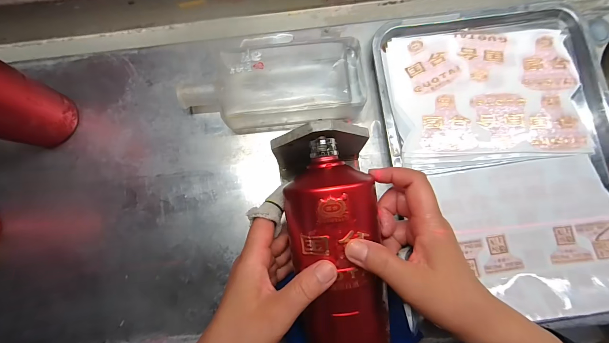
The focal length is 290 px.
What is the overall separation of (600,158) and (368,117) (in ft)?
0.983

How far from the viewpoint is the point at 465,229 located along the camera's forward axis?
36.5 cm

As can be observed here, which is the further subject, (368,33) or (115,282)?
(368,33)

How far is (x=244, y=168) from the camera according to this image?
0.381m

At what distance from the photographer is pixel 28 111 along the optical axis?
32.9cm

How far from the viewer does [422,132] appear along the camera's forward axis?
378 millimetres

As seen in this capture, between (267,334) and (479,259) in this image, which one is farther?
(479,259)

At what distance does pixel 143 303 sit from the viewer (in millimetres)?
353

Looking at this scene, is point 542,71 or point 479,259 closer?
point 479,259

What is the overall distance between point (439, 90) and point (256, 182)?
0.884 ft

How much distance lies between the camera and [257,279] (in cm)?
23.4

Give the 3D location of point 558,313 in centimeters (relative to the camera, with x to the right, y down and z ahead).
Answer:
(28.5, 15.9, 32.8)

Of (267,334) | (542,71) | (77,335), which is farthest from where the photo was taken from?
(542,71)

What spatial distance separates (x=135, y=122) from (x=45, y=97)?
9.5 centimetres

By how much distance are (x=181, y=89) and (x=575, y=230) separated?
51.3cm

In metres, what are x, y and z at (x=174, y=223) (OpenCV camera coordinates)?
(-0.163, 0.066, 0.367)

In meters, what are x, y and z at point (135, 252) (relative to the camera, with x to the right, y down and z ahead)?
(-0.210, 0.101, 0.363)

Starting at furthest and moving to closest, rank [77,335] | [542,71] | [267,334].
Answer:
1. [542,71]
2. [77,335]
3. [267,334]

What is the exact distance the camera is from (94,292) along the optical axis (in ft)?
1.175

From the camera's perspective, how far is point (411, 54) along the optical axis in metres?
0.395

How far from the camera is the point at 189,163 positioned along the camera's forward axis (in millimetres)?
381

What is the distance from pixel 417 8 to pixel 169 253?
0.496m

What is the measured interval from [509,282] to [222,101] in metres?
0.399
